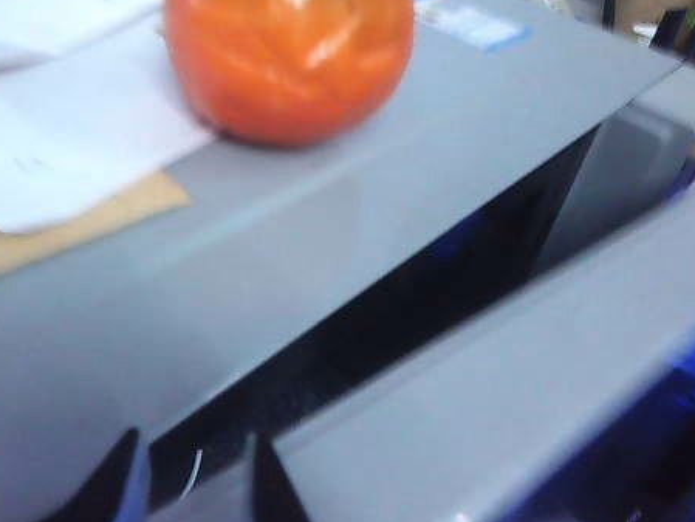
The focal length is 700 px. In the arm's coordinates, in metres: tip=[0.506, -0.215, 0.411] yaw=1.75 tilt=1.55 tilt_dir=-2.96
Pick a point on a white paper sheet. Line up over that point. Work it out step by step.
White paper sheet: at (20, 149)
Going straight down, the gripper lands at: (192, 511)
Error right in the image ~ -0.059 m
Error up in the image ~ 0.108 m
Image right, in the arm's axes = (cos(yaw), sin(yaw)) = (cos(1.75), sin(1.75)) = (-0.178, 0.984)
Image up, in the arm's axes = (-sin(yaw), cos(yaw)) = (-0.984, -0.178)
Move = error right * image right + error up * image up = -0.059 * (-0.178, 0.984) + 0.108 * (-0.984, -0.178) = (-0.096, -0.077) m
Target = tip + move = (0.506, -0.215) + (-0.096, -0.077) = (0.410, -0.292) m
Distance to move = sqrt((-0.096)**2 + (-0.077)**2) = 0.123 m
Already lined up (within 0.02 m)? 0.123 >= 0.02, so no
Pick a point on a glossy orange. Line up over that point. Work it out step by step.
Glossy orange: at (288, 10)
Going straight down, the gripper lands at: (192, 511)
Error right in the image ~ 0.011 m
Error up in the image ~ 0.112 m
Image right, in the arm's axes = (cos(yaw), sin(yaw)) = (cos(1.75), sin(1.75)) = (-0.178, 0.984)
Image up, in the arm's axes = (-sin(yaw), cos(yaw)) = (-0.984, -0.178)
Move = error right * image right + error up * image up = 0.011 * (-0.178, 0.984) + 0.112 * (-0.984, -0.178) = (-0.112, -0.009) m
Target = tip + move = (0.506, -0.215) + (-0.112, -0.009) = (0.394, -0.224) m
Distance to move = sqrt((-0.112)**2 + (-0.009)**2) = 0.112 m
Already lined up (within 0.02 m)? 0.112 >= 0.02, so no
